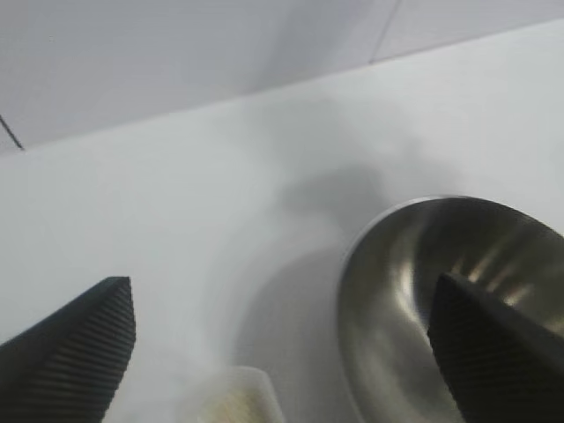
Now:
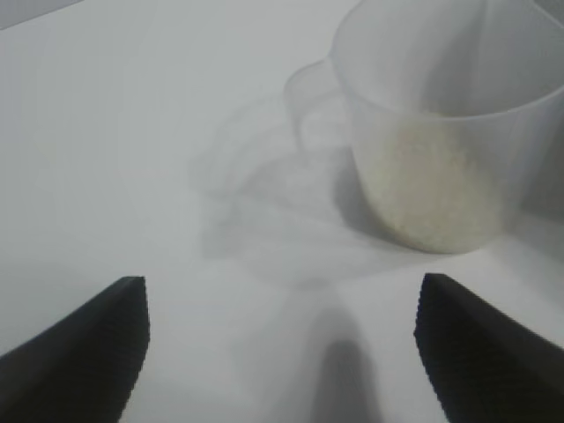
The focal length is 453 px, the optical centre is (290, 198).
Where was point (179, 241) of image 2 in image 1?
out of view
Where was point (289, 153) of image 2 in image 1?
[135, 402]
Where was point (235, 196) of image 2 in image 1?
out of view
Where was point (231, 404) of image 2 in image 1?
out of view
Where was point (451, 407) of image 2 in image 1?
on the gripper
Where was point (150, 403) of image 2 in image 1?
out of view
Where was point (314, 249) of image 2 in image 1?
out of view
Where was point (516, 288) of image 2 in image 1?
out of view
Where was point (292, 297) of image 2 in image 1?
out of view
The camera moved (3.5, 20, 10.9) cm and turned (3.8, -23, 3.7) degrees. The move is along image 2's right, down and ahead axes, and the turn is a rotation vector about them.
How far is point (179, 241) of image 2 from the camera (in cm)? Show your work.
Match in image 1: out of view, so can't triangulate
Depth ≈ 21.4 cm
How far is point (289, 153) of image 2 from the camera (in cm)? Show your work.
Match in image 1: (135, 402)
Lens distortion: small
Corrected for the turn = (135, 402) rotated by (-3.8, 23, -3.7) degrees = (335, 432)
Shift in y = 432 - 153 = 279 px
Pixels from centre = 432 - 198 = 234 px
Depth = (focal length · move down - pixels from centre · move ahead) / shift = (453 · 20 - 234 · 10.9) / 279 = (9060 - 2550.6) / 279 = 6509.4 / 279 = 23.3 cm
